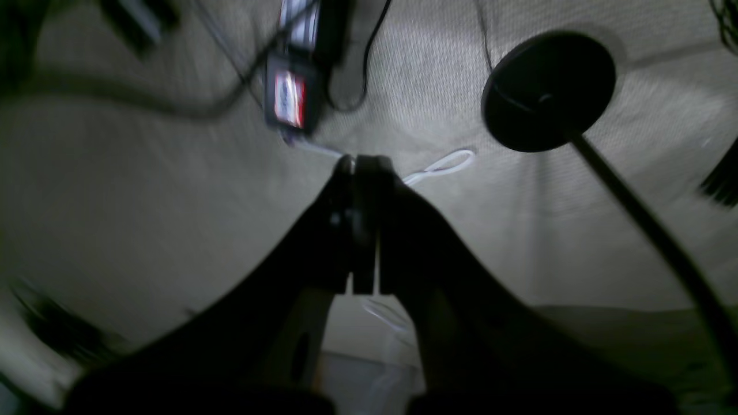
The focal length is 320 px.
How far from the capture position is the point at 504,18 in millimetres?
196

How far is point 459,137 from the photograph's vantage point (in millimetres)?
249

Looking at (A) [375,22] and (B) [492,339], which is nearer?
(B) [492,339]

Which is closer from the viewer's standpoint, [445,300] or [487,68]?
[445,300]

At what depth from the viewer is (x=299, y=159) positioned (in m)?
0.278

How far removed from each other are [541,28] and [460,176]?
0.383ft

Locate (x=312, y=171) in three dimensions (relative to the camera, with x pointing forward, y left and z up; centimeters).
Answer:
(28.4, 5.2, 3.3)

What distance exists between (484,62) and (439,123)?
0.051 metres

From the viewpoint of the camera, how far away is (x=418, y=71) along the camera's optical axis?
222 millimetres

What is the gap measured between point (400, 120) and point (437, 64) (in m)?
0.048

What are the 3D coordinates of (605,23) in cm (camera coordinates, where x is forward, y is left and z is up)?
(19.1, -14.5, 11.3)

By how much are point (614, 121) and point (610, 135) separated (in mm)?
11

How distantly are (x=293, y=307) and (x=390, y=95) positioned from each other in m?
0.203

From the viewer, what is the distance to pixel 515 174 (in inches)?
10.40

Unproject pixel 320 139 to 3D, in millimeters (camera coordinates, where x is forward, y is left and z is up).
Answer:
(264, 41, 57)

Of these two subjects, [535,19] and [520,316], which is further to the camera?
[535,19]

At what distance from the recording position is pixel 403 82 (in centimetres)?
22.8

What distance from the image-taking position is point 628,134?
0.759 ft

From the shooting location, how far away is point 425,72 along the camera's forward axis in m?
0.222

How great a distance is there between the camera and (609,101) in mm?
218

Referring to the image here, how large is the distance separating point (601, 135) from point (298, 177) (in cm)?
24.7
